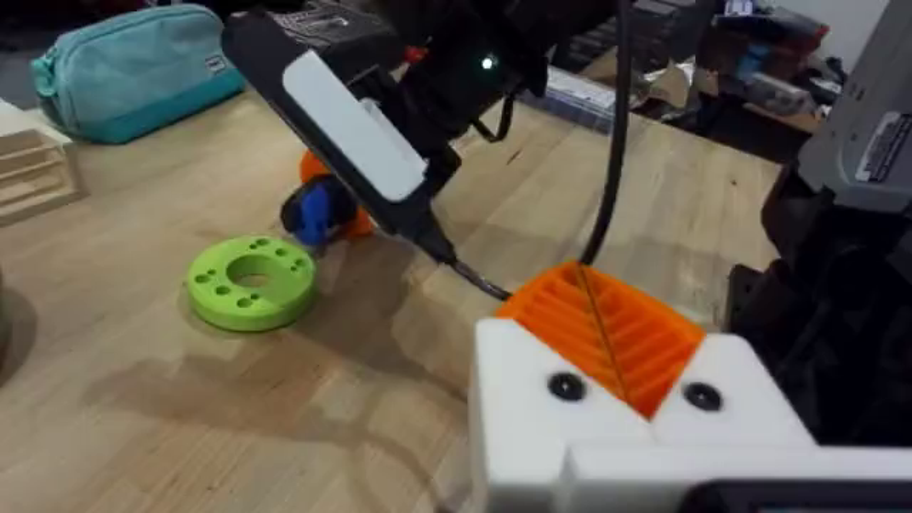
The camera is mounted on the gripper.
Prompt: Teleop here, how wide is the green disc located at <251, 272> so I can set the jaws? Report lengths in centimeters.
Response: 8.3

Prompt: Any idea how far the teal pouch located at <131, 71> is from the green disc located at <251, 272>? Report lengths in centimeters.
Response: 27.7

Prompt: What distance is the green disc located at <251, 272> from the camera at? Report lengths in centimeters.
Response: 39.6

